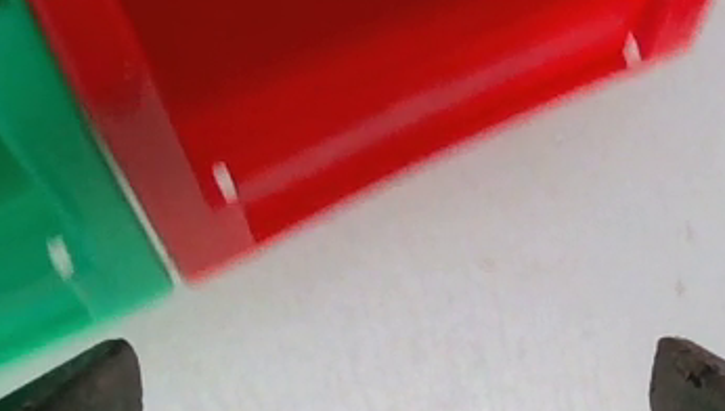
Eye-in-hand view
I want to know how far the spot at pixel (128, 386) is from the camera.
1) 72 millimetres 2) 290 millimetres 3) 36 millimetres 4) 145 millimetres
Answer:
4)
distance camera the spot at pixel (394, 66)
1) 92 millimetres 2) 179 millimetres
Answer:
2)
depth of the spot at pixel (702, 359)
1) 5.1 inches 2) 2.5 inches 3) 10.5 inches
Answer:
1)
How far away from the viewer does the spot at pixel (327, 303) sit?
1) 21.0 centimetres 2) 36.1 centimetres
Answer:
1)
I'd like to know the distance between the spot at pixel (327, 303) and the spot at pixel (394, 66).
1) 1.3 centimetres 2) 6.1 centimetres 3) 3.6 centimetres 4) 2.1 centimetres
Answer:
2)
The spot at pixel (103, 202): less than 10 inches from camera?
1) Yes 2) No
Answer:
1)
